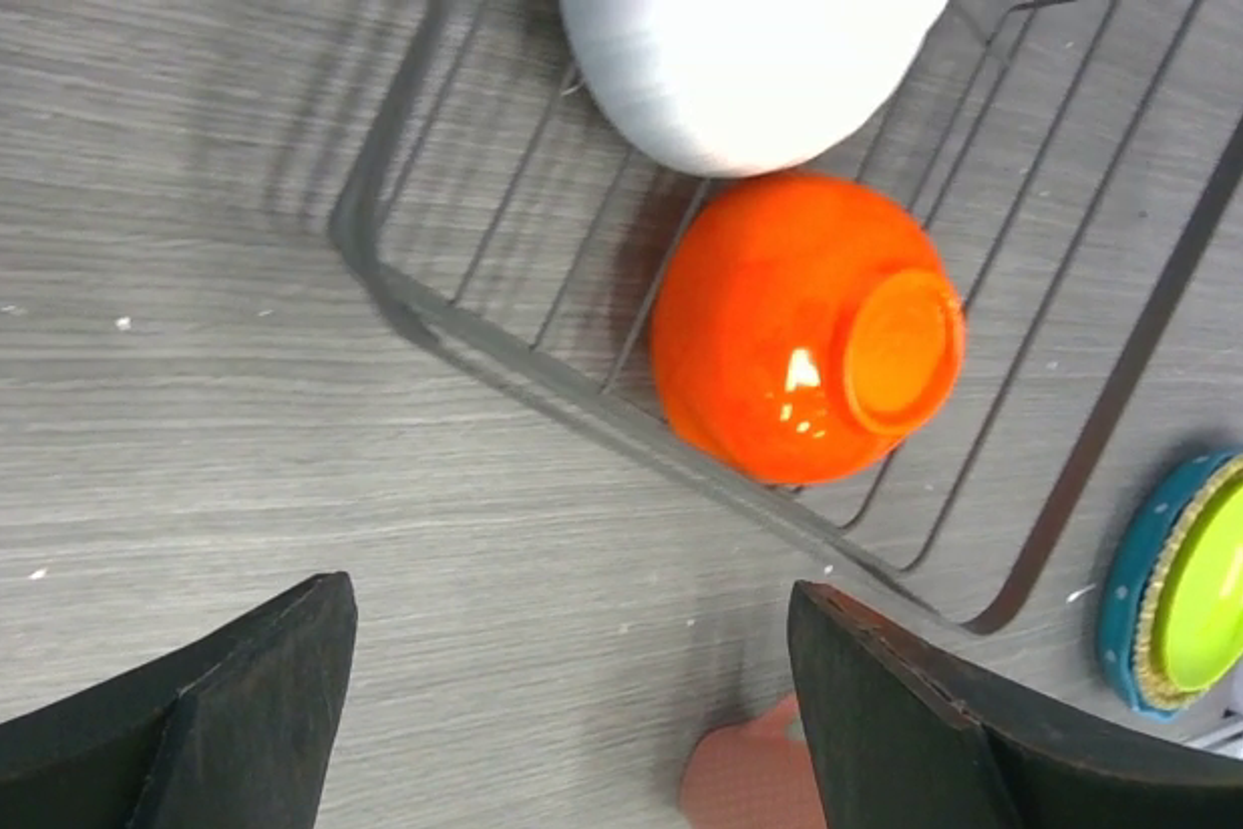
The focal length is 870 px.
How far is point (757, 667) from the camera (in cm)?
40.0
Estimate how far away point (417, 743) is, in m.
0.316
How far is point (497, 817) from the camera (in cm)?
34.6
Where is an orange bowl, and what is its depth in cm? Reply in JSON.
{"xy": [805, 341], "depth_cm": 26.1}
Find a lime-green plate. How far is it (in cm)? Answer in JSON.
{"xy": [1237, 548], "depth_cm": 54.4}
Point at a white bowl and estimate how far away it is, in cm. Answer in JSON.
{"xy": [735, 81], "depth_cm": 22.3}
